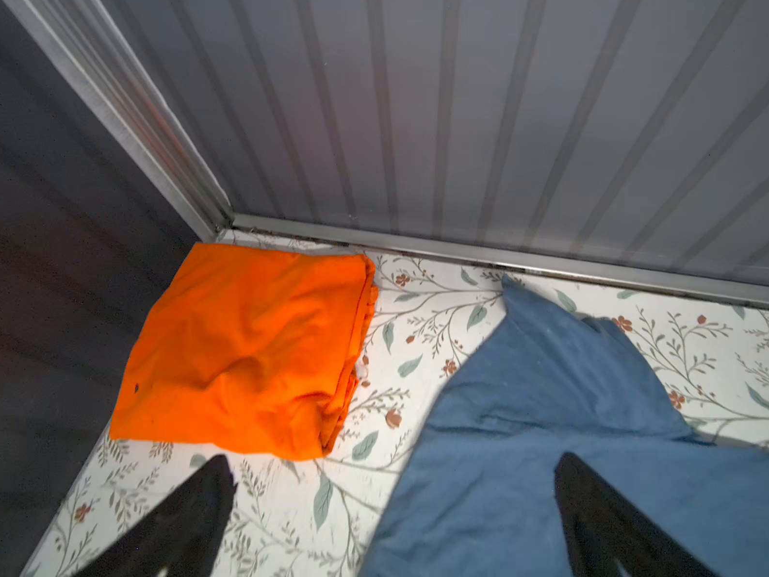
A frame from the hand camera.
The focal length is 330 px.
Operator: In terms of the image's left and right, which way does the bright orange cloth t-shirt at x=241, y=373 go to reach the blue cloth at x=558, y=387?
Robot: Right
Operator: Is a 30 centimetres forward movement of the gripper going to overshoot the bright orange cloth t-shirt at x=241, y=373 with the fingertips? Return a boolean.
Robot: True
